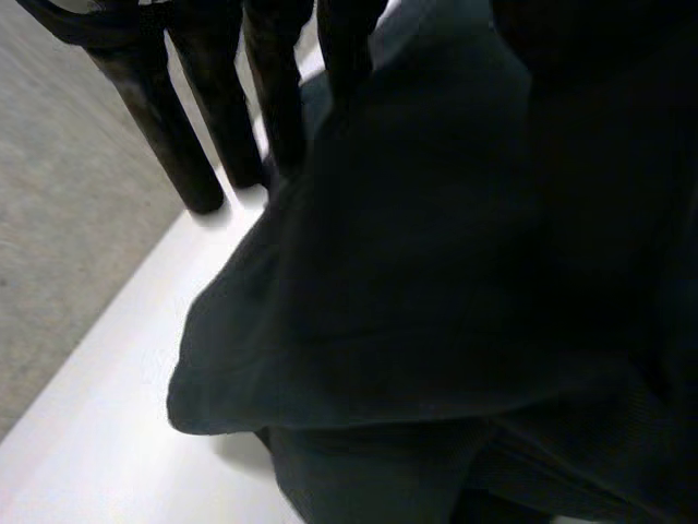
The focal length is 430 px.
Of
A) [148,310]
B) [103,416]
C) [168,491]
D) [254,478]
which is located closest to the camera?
[254,478]

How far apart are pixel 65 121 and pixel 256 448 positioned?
18.39 inches

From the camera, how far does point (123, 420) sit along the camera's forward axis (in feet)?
0.939

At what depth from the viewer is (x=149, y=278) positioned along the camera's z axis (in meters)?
0.461

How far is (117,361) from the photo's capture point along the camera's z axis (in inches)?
14.47

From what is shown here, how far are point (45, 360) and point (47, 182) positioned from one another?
0.199m

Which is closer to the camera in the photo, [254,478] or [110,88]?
[254,478]

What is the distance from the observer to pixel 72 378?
427 mm

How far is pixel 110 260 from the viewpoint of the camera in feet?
1.680

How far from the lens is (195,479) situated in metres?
0.199

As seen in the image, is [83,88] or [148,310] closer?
[148,310]

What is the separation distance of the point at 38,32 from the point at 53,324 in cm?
31.8

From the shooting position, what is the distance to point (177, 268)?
41.7 cm

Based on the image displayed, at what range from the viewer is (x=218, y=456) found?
0.199m

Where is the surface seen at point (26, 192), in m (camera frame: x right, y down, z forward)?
(-0.348, -0.079, 0.457)

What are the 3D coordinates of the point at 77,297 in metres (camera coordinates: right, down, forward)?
(-0.316, 0.037, 0.494)

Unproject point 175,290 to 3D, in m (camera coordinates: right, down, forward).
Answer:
(-0.155, 0.022, 0.378)

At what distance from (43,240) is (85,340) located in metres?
0.120

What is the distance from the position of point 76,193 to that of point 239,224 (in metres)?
0.250

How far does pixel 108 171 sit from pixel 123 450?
1.188 feet

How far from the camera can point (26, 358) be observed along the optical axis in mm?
467

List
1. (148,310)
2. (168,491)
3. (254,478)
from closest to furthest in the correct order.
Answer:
(254,478) → (168,491) → (148,310)

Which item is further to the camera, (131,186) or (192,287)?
(131,186)
